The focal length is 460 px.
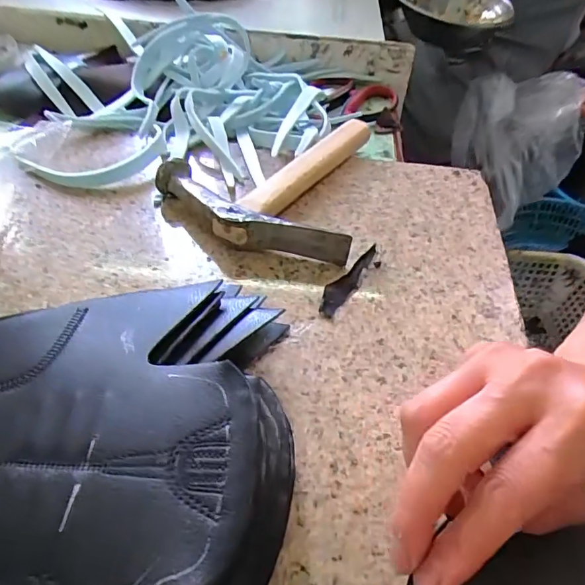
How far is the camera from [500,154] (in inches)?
33.77

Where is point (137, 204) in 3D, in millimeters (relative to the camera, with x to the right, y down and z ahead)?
(-113, -64, 337)

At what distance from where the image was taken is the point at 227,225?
29.0 centimetres

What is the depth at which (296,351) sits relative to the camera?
0.255m

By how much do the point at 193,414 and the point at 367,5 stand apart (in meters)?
0.856

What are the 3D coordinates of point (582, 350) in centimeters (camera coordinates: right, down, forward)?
(14.0, 2.8, 22.4)

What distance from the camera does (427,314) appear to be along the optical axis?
10.98 inches

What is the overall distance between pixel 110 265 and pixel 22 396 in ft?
0.378

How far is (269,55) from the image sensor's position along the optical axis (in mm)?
537

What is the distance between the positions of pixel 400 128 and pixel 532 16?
2.257ft

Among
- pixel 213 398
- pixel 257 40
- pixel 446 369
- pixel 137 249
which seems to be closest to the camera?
pixel 213 398

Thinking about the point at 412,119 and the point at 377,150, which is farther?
the point at 412,119

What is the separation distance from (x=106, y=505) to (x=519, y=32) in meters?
1.098

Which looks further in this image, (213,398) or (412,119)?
(412,119)

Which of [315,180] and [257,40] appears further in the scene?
[257,40]

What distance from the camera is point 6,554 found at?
0.150 metres

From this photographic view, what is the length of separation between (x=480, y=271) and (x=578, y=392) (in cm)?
15.8

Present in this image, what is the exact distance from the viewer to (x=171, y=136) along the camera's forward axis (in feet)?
1.301

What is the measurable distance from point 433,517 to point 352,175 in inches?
10.89

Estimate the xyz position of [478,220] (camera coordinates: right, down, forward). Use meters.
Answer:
(0.138, -0.053, 0.344)

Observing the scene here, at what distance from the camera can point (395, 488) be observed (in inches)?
8.16

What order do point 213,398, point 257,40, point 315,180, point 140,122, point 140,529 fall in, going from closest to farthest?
point 140,529
point 213,398
point 315,180
point 140,122
point 257,40

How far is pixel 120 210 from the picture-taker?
33.2 centimetres
